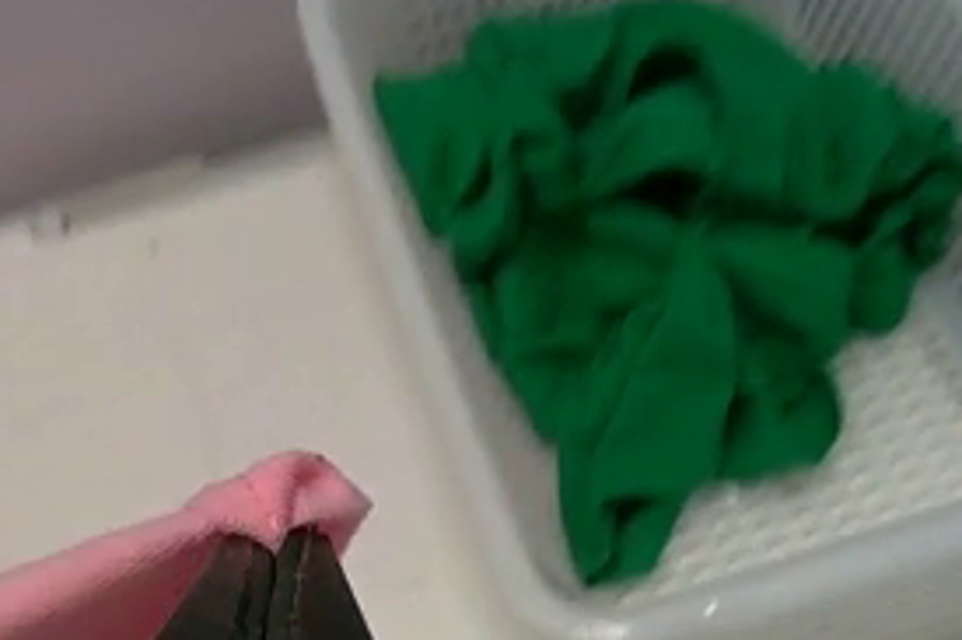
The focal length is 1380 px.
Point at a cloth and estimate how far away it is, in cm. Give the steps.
Pixel: (673, 204)
Opposite edges: (617, 7), (816, 458)
Size in the image = sqrt((816 - 617)**2 + (458 - 7)**2) = 493 px
Real size ~ 22.1 cm
Distance from the camera = focal length * real size / size in the image = 1380 * 22.1 / 493 = 61.9 cm
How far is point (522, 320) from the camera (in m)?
0.587
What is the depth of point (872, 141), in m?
0.546
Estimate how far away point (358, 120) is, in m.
0.569
